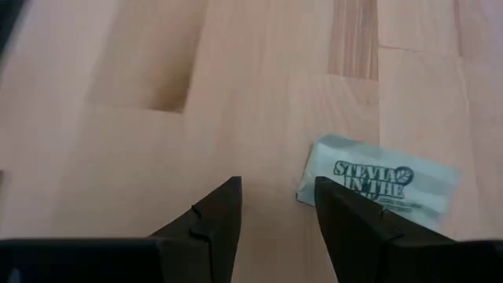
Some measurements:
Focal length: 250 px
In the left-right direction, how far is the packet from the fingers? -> For the packet: 4.9 cm to the right.
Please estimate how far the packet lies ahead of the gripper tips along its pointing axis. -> About 0.7 cm, forward only.
